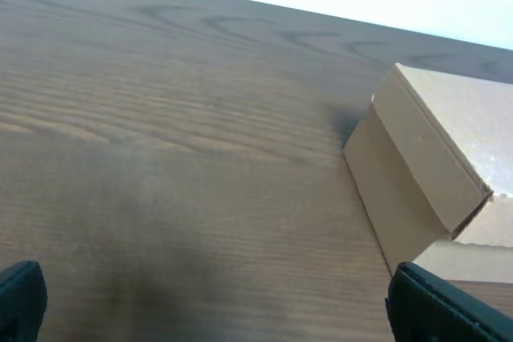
1. The box at (461, 146) sits on which side of the fingers, left or right?
right
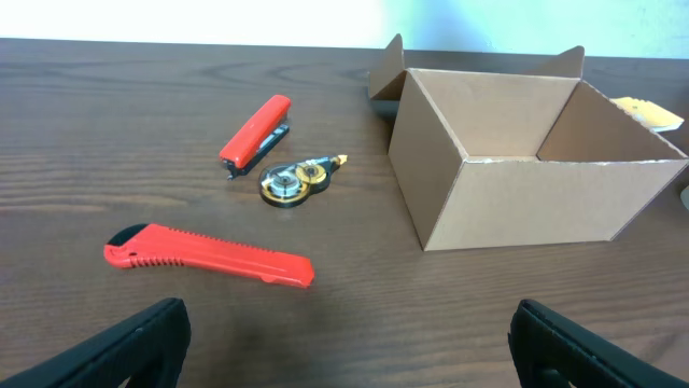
2. The box at (530, 166) sits on which side of the fingers, left or right?
right
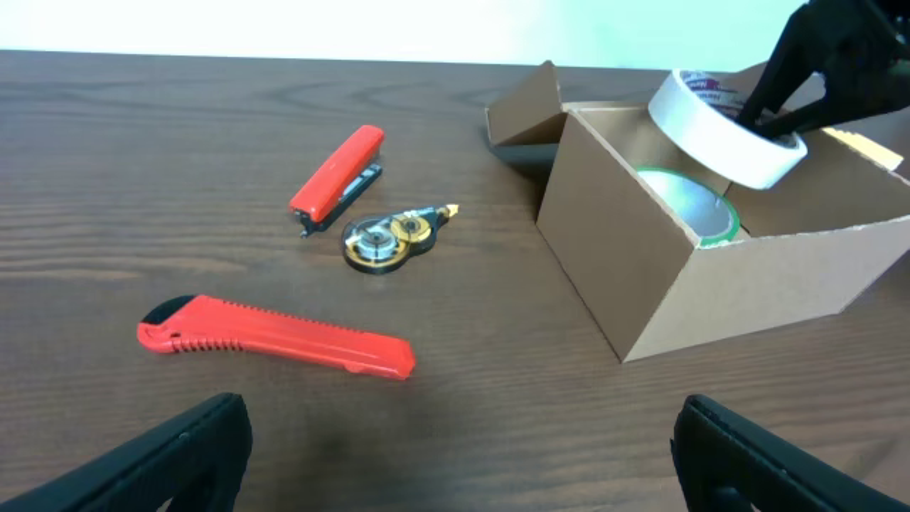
3. The box at (674, 293) sits on which side of the fingers, left or right?
right
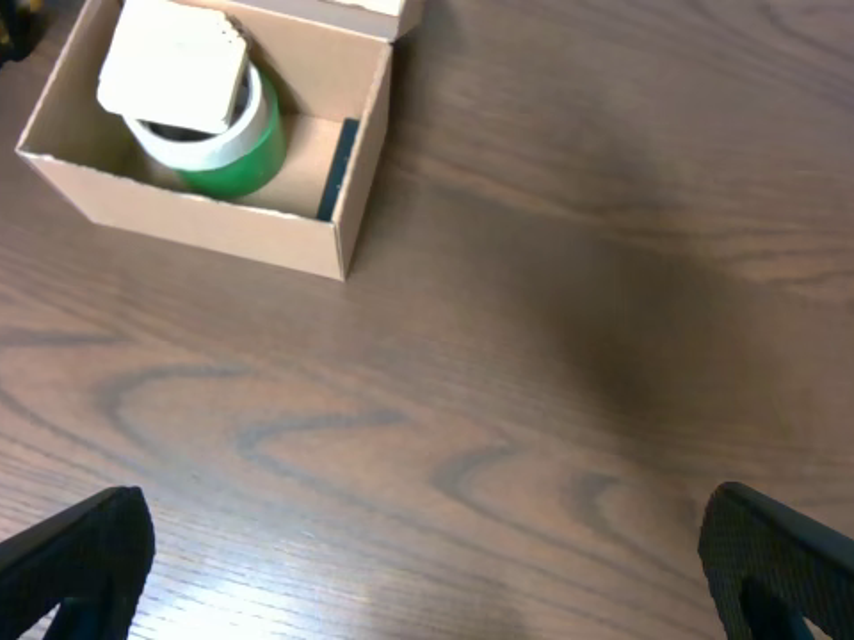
4. The box at (289, 224) sits on which side of the fingers, left or right?
left
